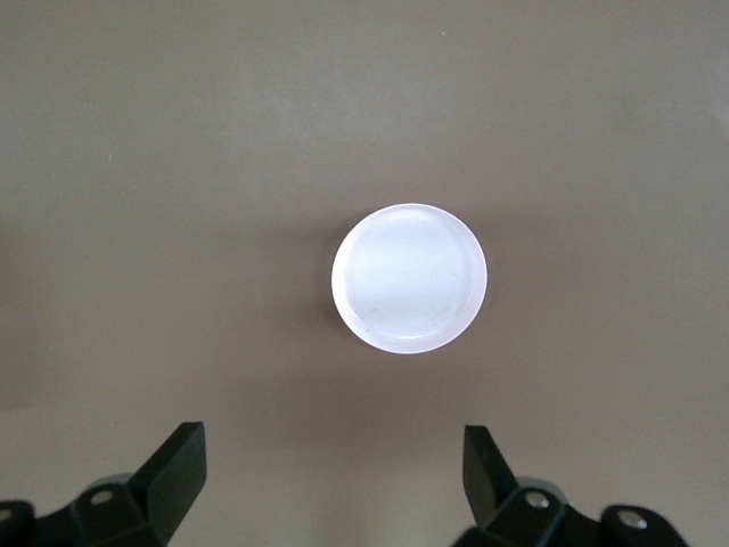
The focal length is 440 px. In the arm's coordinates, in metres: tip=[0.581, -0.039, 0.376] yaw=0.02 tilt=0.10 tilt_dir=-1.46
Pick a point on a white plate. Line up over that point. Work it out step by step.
White plate: pixel (410, 277)
Spot straight below the gripper: (352, 257)
Offset right in the picture ≈ 0.070 m
Offset up in the picture ≈ -0.026 m
Picture right, in the arm's axes = (cos(yaw), sin(yaw)) = (cos(0.02), sin(0.02)) = (1.000, 0.020)
Picture up, in the arm's axes = (-sin(yaw), cos(yaw)) = (-0.020, 1.000)
Move = offset right · picture right + offset up · picture up = 0.070 · (1.000, 0.020) + (-0.026) · (-0.020, 1.000) = (0.071, -0.025) m
Goal = tip + move = (0.581, -0.039) + (0.071, -0.025) = (0.652, -0.064) m
Distance to move = √(0.071² + (-0.025)²) = 0.075 m
Lined up already (within 0.02 m)? 0.075 ≥ 0.02, so no
